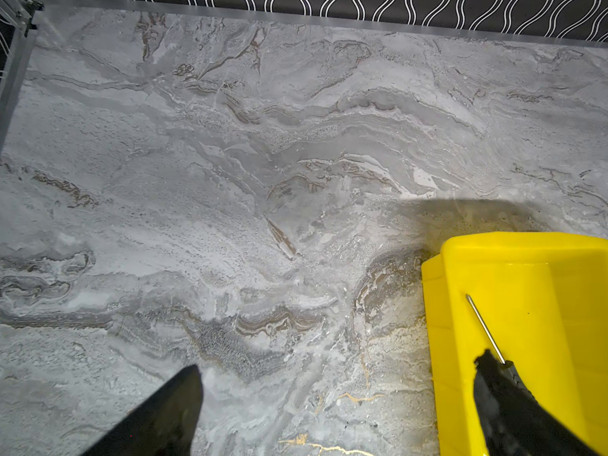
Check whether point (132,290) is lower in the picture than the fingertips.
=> no
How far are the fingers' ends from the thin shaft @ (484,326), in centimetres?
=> approx. 26.0 cm
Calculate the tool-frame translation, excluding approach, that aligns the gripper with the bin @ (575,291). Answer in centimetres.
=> 25.4 cm right and 10.7 cm down
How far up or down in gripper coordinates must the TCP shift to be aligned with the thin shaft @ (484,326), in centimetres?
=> 13.6 cm down
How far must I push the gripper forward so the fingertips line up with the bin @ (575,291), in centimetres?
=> approx. 18.1 cm
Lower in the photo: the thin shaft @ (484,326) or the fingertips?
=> the fingertips
